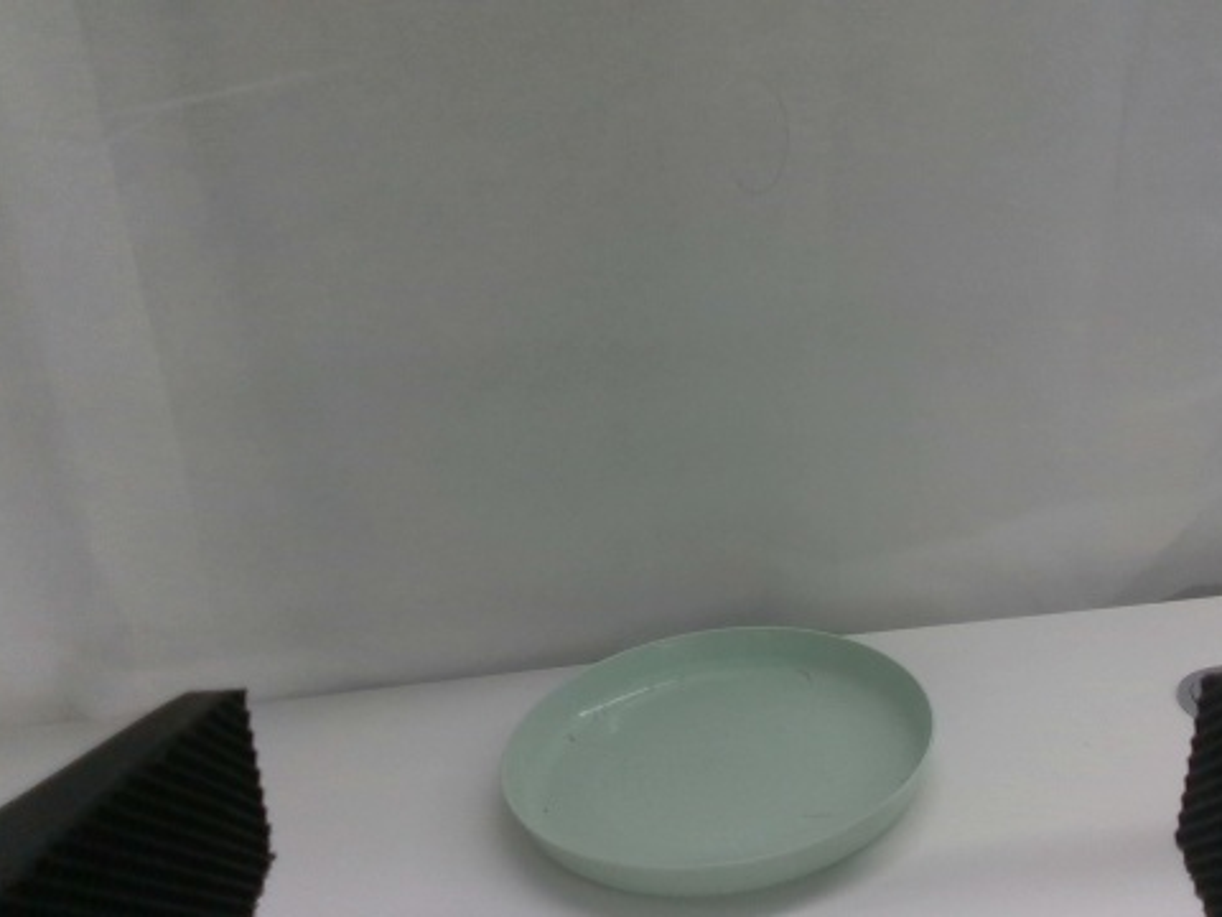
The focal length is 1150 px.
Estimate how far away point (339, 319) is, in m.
0.567
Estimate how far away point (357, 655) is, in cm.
62.5
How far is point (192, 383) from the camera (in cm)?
57.4
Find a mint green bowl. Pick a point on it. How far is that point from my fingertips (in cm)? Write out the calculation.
Where the fingertips would meet: pixel (739, 775), depth ≈ 11.9 cm
Mint green bowl: pixel (716, 762), depth ≈ 50.5 cm
Ahead = object depth - fingertip depth = 50.5 - 11.9 = 38.6 cm
Right of the fingertips ≈ 1.4 cm
Down from the fingertips ≈ 9.9 cm
Distance = sqrt(ahead^2 + right^2 + down^2) = sqrt(38.6^2 + 1.4^2 + 9.9^2) = 39.9 cm
